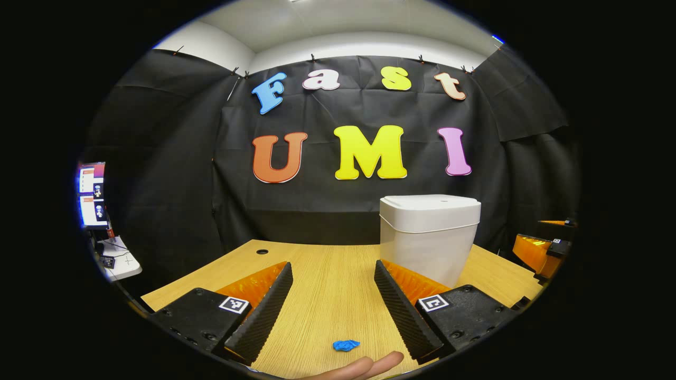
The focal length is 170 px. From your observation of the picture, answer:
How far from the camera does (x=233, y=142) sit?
0.733 metres

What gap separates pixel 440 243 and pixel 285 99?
965 millimetres

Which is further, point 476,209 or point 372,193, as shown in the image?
point 372,193

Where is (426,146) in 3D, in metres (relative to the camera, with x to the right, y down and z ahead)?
(0.449, -0.268, 0.724)

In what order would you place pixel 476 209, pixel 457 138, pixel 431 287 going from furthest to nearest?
pixel 457 138 → pixel 476 209 → pixel 431 287

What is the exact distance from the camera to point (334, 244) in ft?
2.335

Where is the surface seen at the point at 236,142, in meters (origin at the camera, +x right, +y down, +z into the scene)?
(-0.525, -0.304, 0.735)

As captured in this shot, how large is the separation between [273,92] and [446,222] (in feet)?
3.434

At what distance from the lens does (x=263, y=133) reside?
74.9cm

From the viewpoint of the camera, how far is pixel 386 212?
0.311 meters

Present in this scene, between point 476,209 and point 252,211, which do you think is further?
point 252,211

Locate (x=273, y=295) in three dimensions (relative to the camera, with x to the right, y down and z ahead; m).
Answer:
(-0.043, 0.078, 0.088)

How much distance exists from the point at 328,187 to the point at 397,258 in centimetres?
52.0

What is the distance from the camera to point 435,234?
8.93 inches

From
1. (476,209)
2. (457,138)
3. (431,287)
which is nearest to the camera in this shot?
(431,287)

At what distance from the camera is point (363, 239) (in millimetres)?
704

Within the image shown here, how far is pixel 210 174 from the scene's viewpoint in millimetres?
701

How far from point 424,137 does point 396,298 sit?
0.858 m

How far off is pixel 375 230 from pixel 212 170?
88.7 centimetres

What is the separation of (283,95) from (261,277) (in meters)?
0.982

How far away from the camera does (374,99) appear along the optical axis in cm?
73.9

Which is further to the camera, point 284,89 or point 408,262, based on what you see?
point 284,89

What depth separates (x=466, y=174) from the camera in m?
0.664
